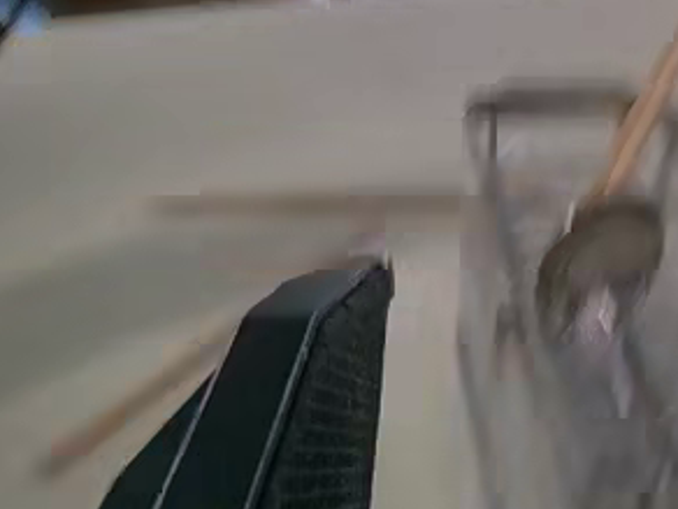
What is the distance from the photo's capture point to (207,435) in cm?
6.9

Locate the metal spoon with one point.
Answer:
(600, 242)

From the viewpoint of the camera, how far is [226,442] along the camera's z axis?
67 millimetres

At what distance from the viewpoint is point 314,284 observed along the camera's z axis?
0.09 meters

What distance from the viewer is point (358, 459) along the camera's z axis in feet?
0.28

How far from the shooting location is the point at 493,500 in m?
0.37

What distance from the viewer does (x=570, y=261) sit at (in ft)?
1.08

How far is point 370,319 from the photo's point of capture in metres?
0.09

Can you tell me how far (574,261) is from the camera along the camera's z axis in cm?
33.0
